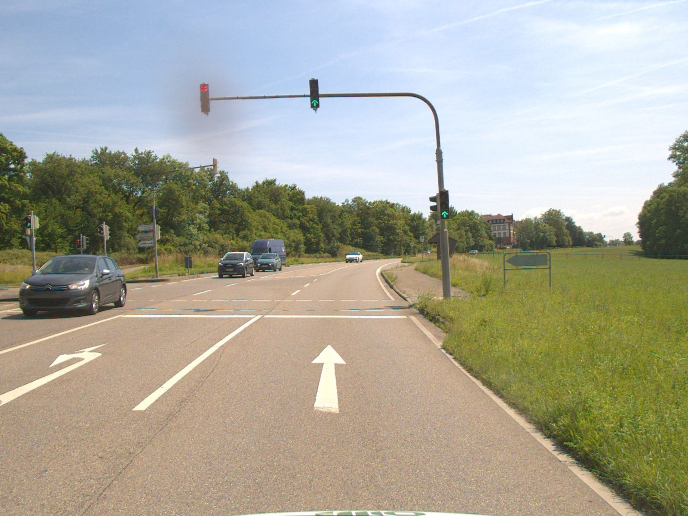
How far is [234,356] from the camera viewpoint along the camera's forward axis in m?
10.2

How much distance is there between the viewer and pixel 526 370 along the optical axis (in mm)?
8067

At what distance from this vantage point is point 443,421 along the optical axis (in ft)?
21.4

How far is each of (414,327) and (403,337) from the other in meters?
1.75

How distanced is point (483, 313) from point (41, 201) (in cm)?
6189

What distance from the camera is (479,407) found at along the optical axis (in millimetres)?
7156

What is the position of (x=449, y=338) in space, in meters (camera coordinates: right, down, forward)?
(1.76, 1.27, 11.57)

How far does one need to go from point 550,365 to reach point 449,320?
19.3ft

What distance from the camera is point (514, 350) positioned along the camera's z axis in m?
9.55

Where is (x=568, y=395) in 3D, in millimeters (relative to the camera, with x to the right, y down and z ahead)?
(2031, 1185, 6314)

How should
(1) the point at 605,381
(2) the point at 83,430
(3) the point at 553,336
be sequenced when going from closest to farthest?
(2) the point at 83,430, (1) the point at 605,381, (3) the point at 553,336

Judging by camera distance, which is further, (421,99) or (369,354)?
(421,99)

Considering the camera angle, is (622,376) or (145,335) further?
(145,335)

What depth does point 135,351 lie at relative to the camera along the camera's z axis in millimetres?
10713

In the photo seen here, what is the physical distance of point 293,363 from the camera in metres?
9.65

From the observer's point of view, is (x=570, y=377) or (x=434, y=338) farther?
(x=434, y=338)

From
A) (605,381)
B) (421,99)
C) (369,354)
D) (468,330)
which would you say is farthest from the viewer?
(421,99)

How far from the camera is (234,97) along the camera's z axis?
21.3 metres

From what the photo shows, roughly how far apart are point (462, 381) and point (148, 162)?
238 feet

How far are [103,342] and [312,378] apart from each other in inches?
198

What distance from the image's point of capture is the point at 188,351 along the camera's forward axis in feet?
35.5

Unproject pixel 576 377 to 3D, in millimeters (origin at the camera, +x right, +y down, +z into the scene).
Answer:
(2333, 1142, 7002)

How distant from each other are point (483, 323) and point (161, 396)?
21.4 ft
